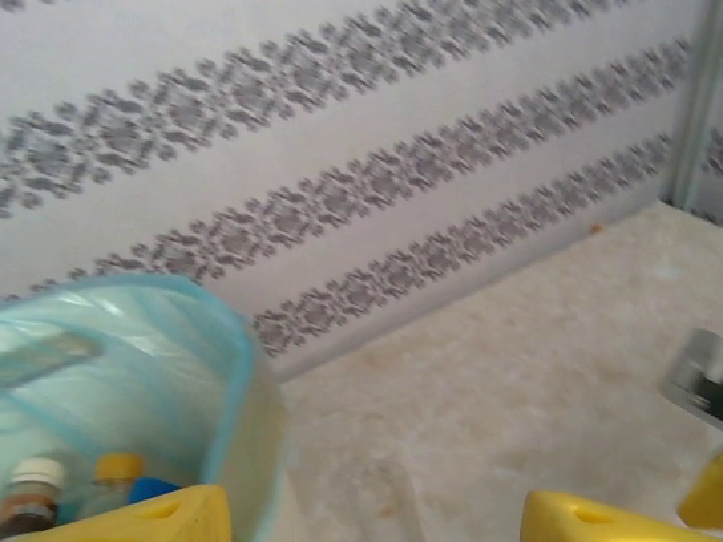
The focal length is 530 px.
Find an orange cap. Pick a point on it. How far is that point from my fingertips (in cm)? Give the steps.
Where the fingertips would meet: pixel (375, 513), depth ≈ 9.4 cm
Orange cap: pixel (112, 465), depth ≈ 35.5 cm
Forward = object depth - fingertip depth = 35.5 - 9.4 = 26.1 cm
Right of the fingertips ≈ -17.8 cm
Down from the fingertips ≈ 6.3 cm
Total distance = √(forward² + right² + down²) = √(26.1² + (-17.8)² + 6.3²) = 32.2 cm
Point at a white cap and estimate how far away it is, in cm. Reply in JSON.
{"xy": [41, 470], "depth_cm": 36.3}
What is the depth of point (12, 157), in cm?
41.6
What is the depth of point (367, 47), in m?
0.511
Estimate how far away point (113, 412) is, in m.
0.366
